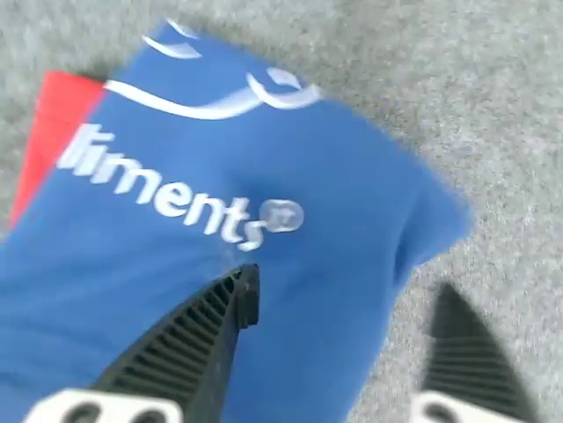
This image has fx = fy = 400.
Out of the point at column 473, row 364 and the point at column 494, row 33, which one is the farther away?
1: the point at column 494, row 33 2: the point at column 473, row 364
1: the point at column 494, row 33
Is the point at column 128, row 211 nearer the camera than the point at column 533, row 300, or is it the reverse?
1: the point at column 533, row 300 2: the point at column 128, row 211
2: the point at column 128, row 211
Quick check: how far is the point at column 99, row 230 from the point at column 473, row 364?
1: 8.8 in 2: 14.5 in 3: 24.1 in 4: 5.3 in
4: 5.3 in
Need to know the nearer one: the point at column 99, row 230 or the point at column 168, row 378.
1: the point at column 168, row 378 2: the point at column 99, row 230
1: the point at column 168, row 378
